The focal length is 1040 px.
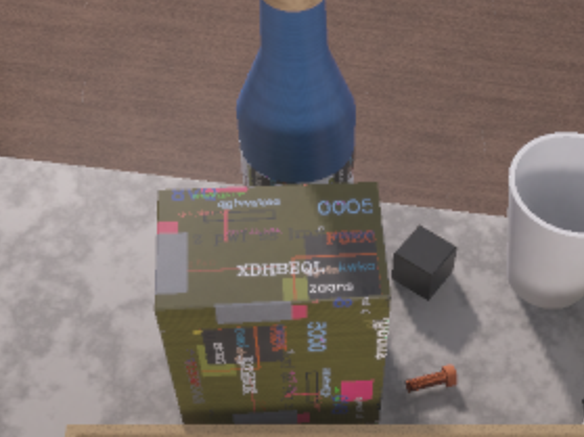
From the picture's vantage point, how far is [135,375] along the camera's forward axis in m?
0.60

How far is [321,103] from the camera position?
1.654ft

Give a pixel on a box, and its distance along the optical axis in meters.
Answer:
[273,302], 0.434 meters

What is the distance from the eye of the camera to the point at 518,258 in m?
0.59

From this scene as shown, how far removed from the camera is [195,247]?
1.483ft

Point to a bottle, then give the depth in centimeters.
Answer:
(294, 76), 49.3 centimeters

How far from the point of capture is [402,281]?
626 millimetres

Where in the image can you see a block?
(423,262)

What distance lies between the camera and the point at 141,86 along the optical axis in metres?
2.04
